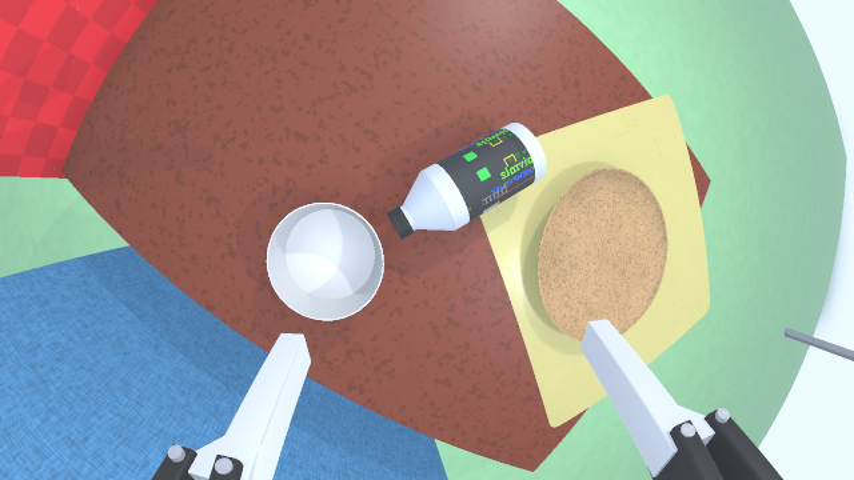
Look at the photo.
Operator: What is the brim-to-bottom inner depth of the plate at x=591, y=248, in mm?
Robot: 16 mm.
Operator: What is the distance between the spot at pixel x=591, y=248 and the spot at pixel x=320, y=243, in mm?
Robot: 323 mm.
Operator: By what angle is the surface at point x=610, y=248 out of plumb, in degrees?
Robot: 90 degrees.
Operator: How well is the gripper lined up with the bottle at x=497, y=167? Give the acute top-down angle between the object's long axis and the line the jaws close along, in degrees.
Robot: 28 degrees.
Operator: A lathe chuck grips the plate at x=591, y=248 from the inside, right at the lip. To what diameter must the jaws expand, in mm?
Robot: 223 mm.
